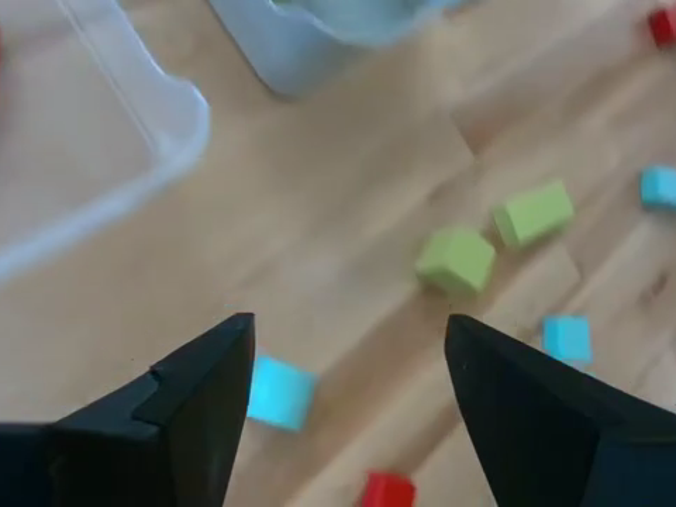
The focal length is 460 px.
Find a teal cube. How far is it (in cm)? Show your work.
Position in the image: (565, 328)
Opposite edges: (544, 340), (590, 340)
Apparent span = 590 - 544 = 46 px
True span ~ 3.3 cm
Distance = focal length * true span / apparent span = 460 * 3.3 / 46 = 33.0 cm
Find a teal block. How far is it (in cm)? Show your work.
Position in the image: (283, 385)
Opposite edges: (269, 424), (288, 365)
Apparent span = sqrt((288 - 269)**2 + (424 - 365)**2) = 62 px
True span ~ 3.1 cm
Distance = focal length * true span / apparent span = 460 * 3.1 / 62 = 23.0 cm
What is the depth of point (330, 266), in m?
0.27
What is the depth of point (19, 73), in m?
0.22
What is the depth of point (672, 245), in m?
0.40
